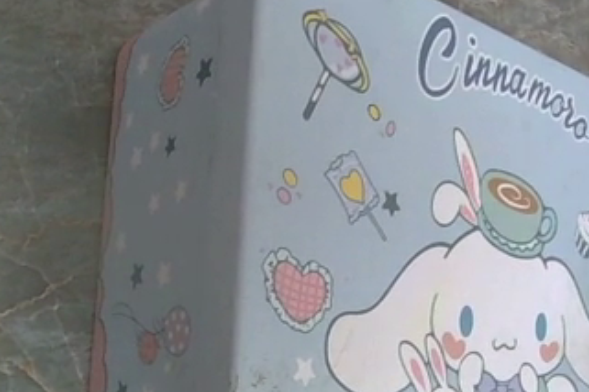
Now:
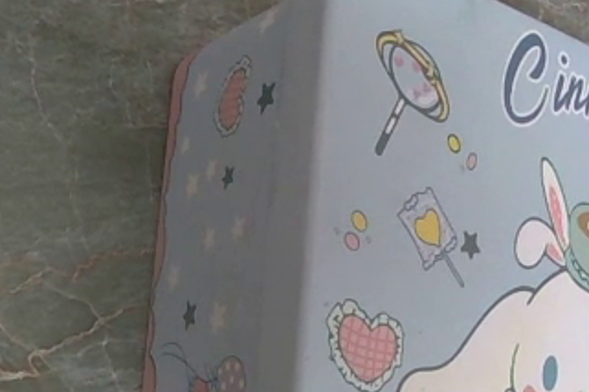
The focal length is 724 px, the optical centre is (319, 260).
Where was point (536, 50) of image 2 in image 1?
[447, 32]
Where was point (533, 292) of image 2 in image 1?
[448, 247]
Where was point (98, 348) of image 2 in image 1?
[49, 313]
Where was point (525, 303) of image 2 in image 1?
[442, 257]
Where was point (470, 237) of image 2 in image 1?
[391, 196]
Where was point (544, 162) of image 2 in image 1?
[456, 131]
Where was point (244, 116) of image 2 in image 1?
[184, 90]
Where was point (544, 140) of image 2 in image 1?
[455, 112]
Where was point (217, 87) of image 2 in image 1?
[158, 65]
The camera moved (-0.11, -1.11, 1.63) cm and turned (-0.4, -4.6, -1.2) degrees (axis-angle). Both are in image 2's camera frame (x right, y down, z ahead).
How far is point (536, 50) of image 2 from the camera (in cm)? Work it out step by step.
In image 1: (447, 32)
Lens distortion: small
Without the rotation = (447, 32) rotated by (0.4, 4.6, 1.2) degrees = (513, 26)
Parallax in y = 26 − 50 = -24 px
Pixels from centre = 26 − 260 = -234 px
Depth = (focal length × move down − pixels from centre × move ahead) / parallax = (724 × (-1.11) − (-234) × 1.63) / (-24) = (-803.64 − (-381.42)) / (-24) = -422.22 / (-24) = 17.6 cm
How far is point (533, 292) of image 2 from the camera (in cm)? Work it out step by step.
In image 1: (448, 247)
Lens distortion: small
Without the rotation = (448, 247) rotated by (0.4, 4.6, 1.2) degrees = (509, 245)
Parallax in y = 245 − 292 = -47 px
Pixels from centre = 245 − 260 = -15 px
Depth = (focal length × move down − pixels from centre × move ahead) / parallax = (724 × (-1.11) − (-15) × 1.63) / (-47) = (-803.64 − (-24.45)) / (-47) = -779.19 / (-47) = 16.6 cm
